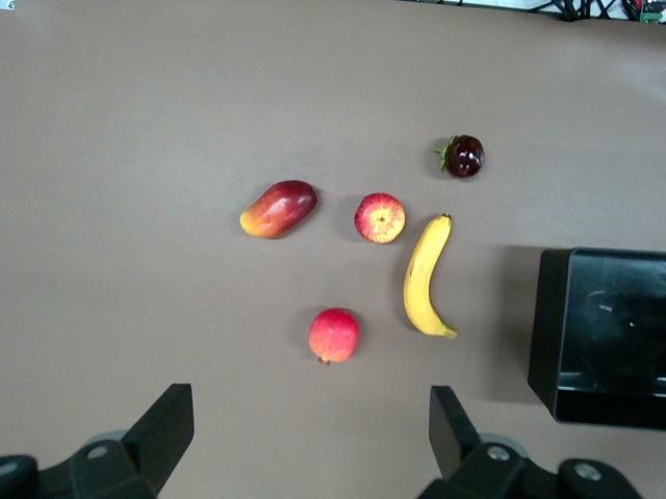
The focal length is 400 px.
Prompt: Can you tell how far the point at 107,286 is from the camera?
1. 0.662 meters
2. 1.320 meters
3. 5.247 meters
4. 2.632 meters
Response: 1

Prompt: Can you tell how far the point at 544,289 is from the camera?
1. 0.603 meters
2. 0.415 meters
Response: 1

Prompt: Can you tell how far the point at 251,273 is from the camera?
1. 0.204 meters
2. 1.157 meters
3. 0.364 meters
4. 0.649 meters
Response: 4

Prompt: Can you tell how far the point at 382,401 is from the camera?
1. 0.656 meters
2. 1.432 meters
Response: 1

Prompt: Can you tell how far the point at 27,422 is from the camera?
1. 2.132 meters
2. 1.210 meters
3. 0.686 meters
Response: 3

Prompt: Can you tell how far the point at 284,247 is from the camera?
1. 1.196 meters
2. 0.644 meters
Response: 2

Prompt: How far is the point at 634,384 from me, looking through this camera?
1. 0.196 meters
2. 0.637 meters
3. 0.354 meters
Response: 2

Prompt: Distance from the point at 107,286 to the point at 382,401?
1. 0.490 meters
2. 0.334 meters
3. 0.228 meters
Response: 1

